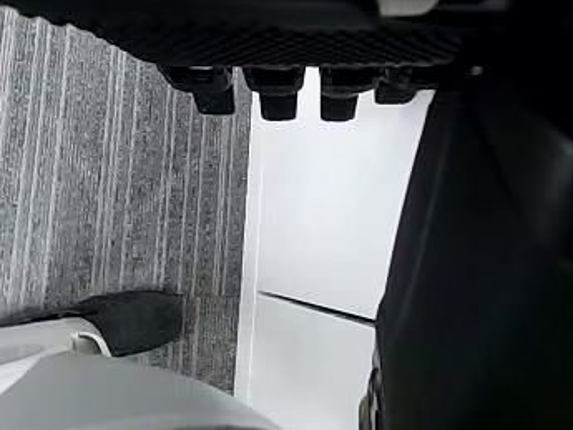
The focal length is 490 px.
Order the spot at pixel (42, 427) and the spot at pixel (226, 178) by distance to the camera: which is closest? The spot at pixel (42, 427).
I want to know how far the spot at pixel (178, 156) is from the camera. The spot at pixel (178, 156) sits about 577 mm away.
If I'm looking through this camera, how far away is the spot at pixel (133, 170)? The depth is 567 mm.
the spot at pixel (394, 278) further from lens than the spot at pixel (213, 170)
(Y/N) N
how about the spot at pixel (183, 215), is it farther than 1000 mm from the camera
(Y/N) N
